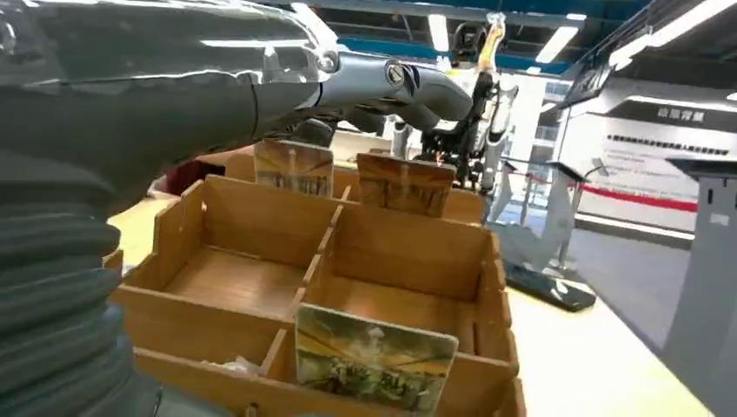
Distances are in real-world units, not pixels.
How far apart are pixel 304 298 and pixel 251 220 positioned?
0.092 metres

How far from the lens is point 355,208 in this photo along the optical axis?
0.782 ft

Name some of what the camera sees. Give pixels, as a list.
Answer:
- box [408,252]

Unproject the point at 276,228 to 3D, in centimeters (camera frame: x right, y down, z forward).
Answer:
(-6.5, 1.2, 24.9)

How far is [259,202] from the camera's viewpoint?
0.245 metres

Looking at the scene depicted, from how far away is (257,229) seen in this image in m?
0.251

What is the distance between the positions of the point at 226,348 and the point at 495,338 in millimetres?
125

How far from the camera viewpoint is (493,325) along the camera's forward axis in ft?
0.610

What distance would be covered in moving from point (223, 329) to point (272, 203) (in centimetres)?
9.9

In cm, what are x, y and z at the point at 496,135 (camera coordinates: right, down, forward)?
(63.9, -39.4, 194.2)

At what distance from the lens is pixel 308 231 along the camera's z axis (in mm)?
247

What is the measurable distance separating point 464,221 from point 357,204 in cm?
7.3

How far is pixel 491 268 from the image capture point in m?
0.214

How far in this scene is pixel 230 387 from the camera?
0.138m

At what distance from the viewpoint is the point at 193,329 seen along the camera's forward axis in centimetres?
16.5
